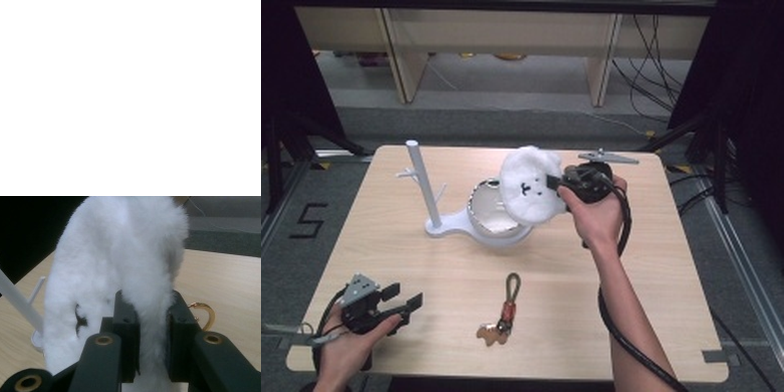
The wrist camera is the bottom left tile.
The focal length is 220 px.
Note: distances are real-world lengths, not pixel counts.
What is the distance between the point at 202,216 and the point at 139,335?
1.83m

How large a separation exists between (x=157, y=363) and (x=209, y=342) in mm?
25

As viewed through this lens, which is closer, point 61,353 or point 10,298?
point 61,353

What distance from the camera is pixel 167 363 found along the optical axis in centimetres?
8.6

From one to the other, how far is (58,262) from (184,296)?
0.836 ft

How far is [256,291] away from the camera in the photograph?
1.088ft

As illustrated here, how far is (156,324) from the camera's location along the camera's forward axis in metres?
0.09

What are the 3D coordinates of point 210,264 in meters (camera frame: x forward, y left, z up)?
(0.395, -0.144, 0.053)

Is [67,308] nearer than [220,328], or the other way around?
[67,308]

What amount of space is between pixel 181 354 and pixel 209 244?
5.060 ft

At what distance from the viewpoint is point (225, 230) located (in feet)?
4.96

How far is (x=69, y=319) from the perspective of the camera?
0.494 ft

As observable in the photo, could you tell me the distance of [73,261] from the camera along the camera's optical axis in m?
0.14

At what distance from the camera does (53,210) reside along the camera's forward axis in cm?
113.8

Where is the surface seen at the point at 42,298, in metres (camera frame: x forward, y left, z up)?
(0.461, 0.187, -0.010)

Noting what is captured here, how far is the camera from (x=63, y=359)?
0.15 meters

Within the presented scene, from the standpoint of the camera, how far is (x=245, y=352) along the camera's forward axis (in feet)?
0.90

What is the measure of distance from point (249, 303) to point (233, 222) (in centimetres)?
145.5

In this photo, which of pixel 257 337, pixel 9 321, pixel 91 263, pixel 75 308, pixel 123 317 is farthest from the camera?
pixel 9 321

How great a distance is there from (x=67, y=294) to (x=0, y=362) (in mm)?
310

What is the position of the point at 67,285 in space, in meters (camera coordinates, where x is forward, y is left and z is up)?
(0.145, 0.042, 0.005)

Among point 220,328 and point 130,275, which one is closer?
point 130,275

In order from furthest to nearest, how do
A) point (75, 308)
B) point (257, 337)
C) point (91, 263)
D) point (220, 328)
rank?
point (220, 328), point (257, 337), point (75, 308), point (91, 263)
